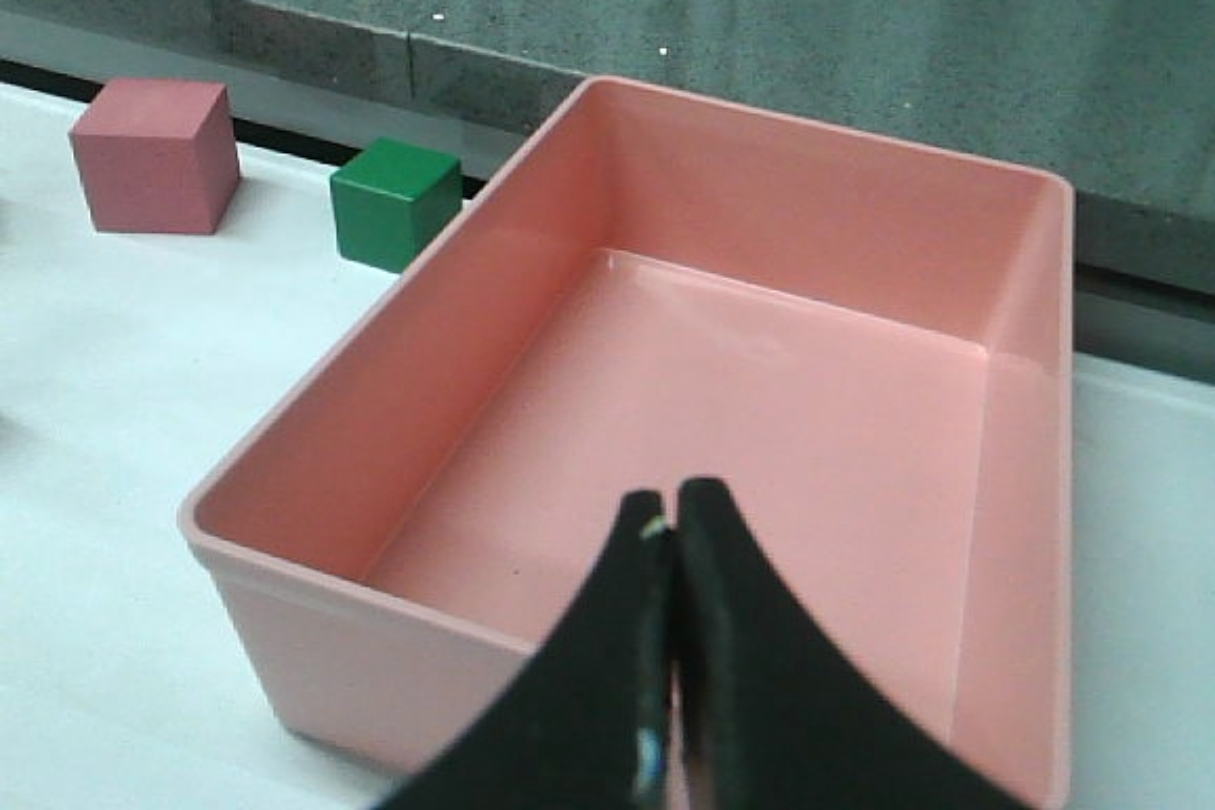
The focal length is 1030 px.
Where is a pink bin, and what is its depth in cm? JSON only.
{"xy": [633, 179], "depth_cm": 53.8}
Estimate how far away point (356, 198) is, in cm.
52.2
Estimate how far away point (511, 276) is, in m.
0.458
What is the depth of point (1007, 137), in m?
0.528
